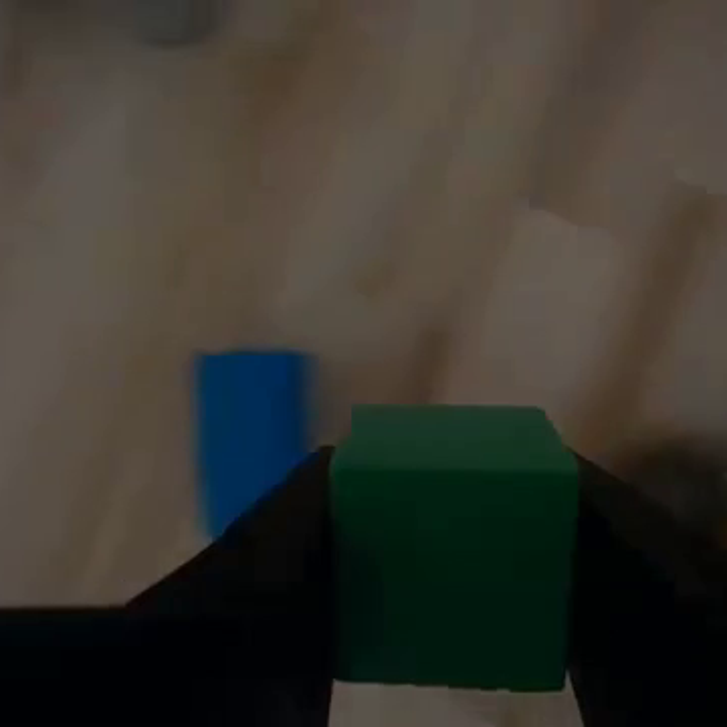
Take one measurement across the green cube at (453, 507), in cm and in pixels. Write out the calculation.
Actual size: about 3.9 cm
Opposite edges: (453, 406), (453, 687)
Size in the image = 687 - 406 = 281 px
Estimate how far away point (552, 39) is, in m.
0.220
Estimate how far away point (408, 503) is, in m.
0.078
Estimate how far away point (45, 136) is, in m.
0.231
